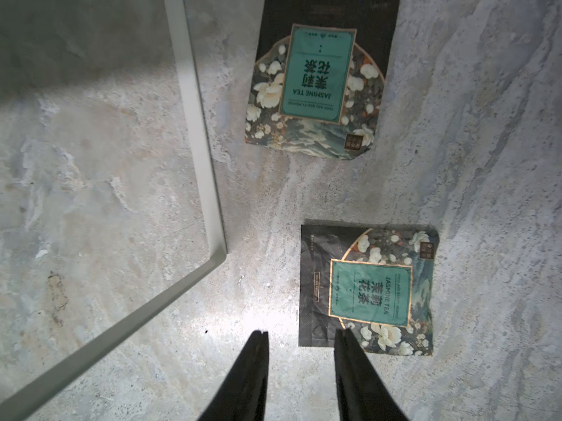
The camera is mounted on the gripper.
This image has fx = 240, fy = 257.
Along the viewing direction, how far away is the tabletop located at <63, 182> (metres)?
0.177 m
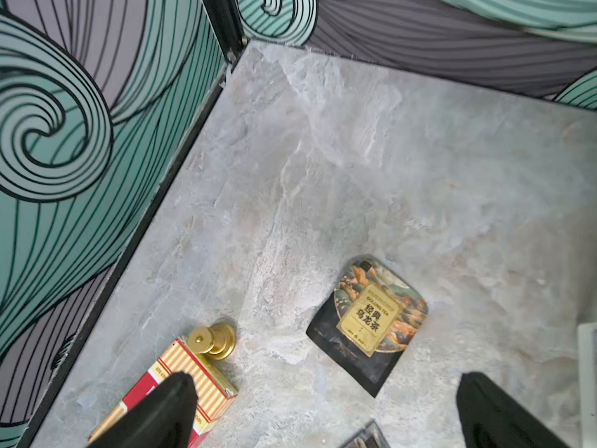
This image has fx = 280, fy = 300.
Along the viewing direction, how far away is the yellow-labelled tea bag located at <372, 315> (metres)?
0.242 m
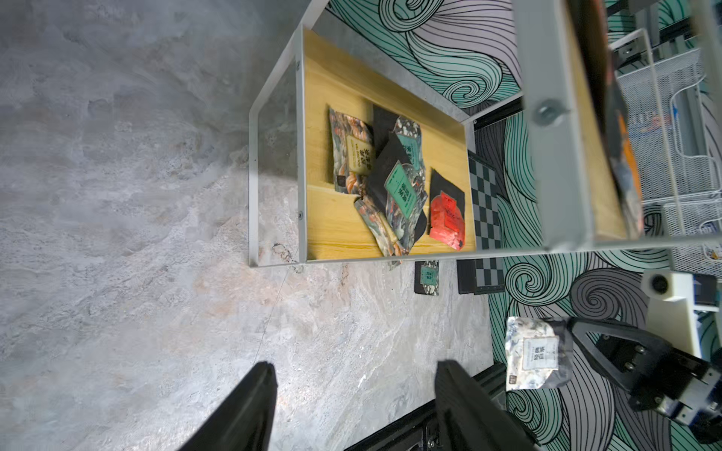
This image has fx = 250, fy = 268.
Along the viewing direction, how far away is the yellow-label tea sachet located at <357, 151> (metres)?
0.244 m
